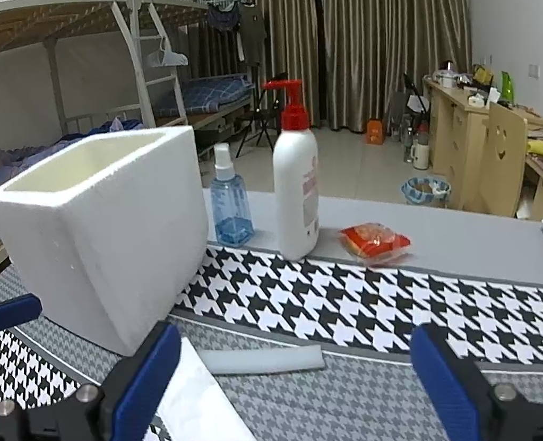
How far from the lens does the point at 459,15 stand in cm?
256.4

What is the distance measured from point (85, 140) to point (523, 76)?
246.3cm

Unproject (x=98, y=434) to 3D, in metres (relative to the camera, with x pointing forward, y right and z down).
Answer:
(0.058, -0.043, 0.050)

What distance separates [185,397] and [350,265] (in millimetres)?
231

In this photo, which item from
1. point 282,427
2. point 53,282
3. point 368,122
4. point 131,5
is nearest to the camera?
point 282,427

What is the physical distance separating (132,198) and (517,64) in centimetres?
258.7

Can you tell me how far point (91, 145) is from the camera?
35.7cm

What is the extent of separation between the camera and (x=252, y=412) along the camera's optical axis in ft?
0.705

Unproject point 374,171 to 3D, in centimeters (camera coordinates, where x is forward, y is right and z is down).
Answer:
(256.3, 83.9, -41.1)

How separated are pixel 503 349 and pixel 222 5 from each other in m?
3.196

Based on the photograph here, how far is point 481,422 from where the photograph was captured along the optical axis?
0.056m

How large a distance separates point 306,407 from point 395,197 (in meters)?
2.104

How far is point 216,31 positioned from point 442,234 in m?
4.033

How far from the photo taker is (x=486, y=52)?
226.0 cm

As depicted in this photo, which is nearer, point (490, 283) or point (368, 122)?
point (490, 283)

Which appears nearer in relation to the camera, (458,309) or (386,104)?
(458,309)

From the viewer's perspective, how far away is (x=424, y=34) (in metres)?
2.845

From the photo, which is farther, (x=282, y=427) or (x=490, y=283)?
(x=490, y=283)

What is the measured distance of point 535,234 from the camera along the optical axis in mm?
373

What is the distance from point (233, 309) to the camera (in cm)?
31.7

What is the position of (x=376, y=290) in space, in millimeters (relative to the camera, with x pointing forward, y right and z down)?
(321, 108, 72)

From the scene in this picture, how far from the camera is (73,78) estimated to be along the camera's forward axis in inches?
88.62

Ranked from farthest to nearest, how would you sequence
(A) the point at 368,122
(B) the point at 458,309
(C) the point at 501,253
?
(A) the point at 368,122
(C) the point at 501,253
(B) the point at 458,309
